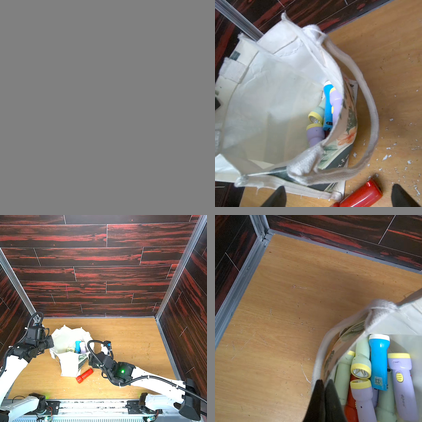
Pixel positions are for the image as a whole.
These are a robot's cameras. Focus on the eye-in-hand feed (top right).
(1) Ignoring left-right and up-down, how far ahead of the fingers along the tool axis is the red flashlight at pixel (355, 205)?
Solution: 10.0 cm
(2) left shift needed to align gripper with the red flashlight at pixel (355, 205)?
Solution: no
